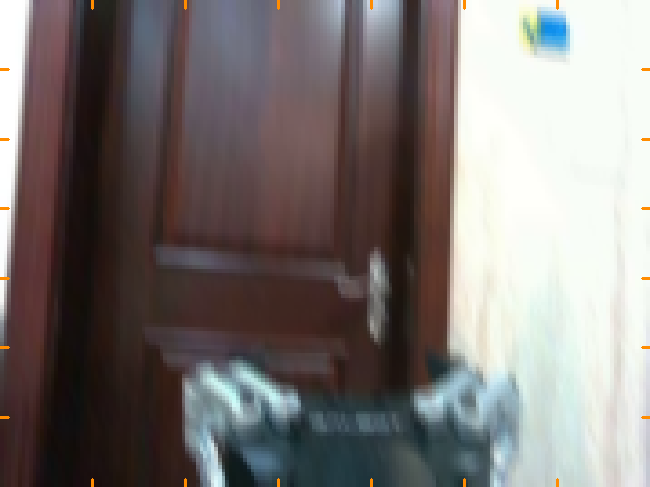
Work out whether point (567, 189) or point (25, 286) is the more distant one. point (567, 189)
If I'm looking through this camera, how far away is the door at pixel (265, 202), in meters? 0.759 m
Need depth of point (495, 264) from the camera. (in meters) 0.713 m
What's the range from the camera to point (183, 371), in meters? 0.722 m
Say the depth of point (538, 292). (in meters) 0.721 m
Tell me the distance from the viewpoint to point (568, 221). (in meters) 0.736 m
